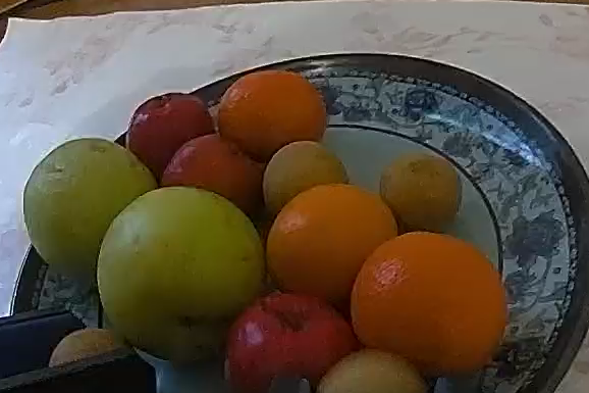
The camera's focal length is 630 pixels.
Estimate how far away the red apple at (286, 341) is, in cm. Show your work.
Physical size: about 2.9 cm
Endpoints: (232, 387), (330, 306)
Size in pixels = sqrt((330 - 232)^2 + (387 - 306)^2) = 127 px
Distance = focal length * physical size / size in pixels = 630 * 2.9 / 127 = 14.4 cm
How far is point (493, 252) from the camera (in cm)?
17.5
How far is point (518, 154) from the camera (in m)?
0.192
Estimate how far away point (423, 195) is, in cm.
17.1
